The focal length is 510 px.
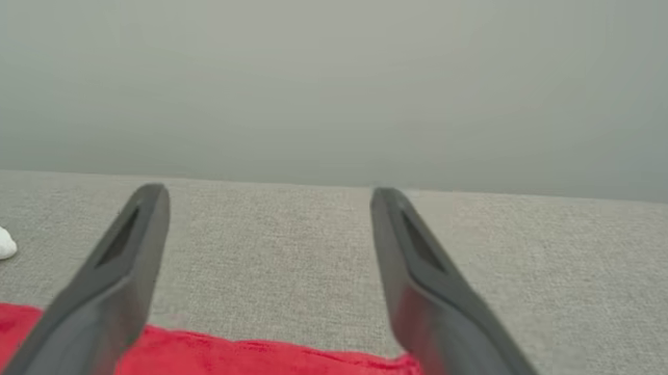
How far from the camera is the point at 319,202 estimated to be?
16.35 inches

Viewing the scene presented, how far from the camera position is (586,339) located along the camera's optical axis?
0.301 m

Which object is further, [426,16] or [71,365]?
[426,16]

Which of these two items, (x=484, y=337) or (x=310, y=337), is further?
(x=310, y=337)

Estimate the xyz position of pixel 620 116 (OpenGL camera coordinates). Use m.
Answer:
(0.297, 0.075, -0.583)

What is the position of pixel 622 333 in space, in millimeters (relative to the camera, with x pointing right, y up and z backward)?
(154, -79, -307)

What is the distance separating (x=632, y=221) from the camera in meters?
0.417

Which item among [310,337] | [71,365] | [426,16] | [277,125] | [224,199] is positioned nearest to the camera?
[71,365]

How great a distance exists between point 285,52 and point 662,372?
1.413 ft

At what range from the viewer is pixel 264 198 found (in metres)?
0.413

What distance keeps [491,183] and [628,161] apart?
142mm

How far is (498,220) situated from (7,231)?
14.29 inches

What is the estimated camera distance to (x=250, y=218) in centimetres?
38.3

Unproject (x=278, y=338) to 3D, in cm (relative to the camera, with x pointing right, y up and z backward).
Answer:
(-3.1, -8.2, -28.1)

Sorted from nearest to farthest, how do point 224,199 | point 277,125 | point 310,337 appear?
point 310,337 → point 224,199 → point 277,125

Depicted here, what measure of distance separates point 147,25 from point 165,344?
1.386 feet

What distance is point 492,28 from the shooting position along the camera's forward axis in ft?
1.768

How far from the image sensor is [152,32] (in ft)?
1.852

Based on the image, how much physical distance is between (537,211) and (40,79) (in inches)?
23.38

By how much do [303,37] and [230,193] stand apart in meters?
0.226

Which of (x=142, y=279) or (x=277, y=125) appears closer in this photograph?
(x=142, y=279)

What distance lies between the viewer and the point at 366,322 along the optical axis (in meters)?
0.297

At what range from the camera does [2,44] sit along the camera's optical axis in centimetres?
59.0
